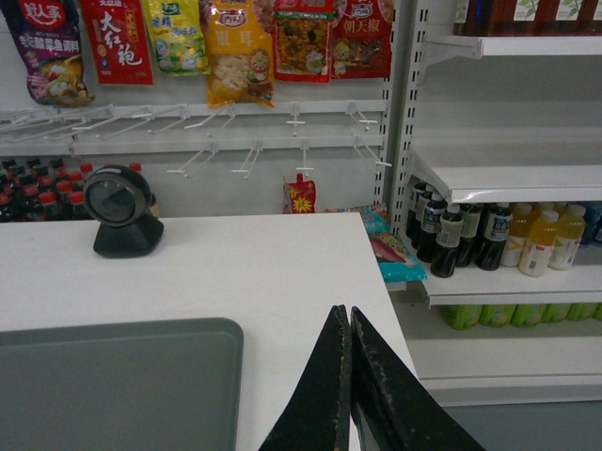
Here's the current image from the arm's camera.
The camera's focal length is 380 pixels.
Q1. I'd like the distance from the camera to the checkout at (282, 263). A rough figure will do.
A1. 57 cm

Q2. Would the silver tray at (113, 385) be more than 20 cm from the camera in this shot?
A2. Yep

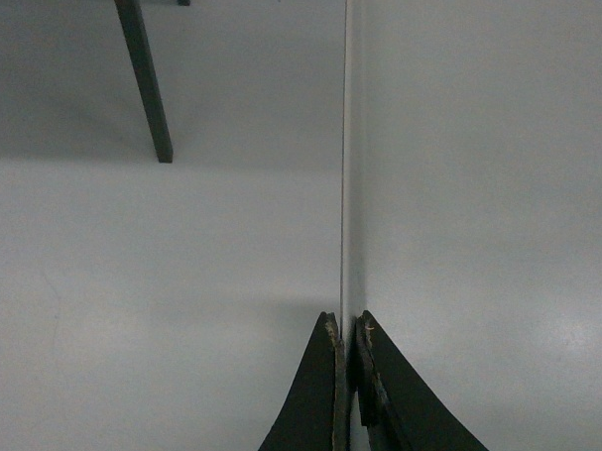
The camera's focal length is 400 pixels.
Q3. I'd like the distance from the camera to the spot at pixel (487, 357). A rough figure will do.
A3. 10 cm

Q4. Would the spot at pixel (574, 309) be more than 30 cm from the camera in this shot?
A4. Nope

